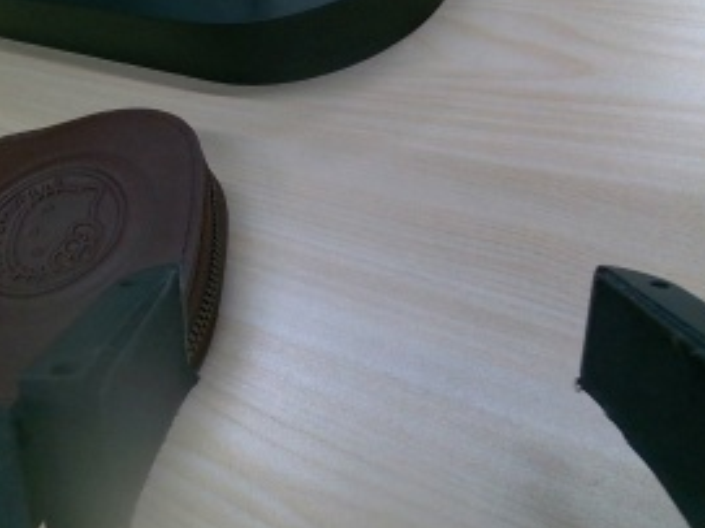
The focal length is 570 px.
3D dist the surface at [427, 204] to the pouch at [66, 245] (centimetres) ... 11.2
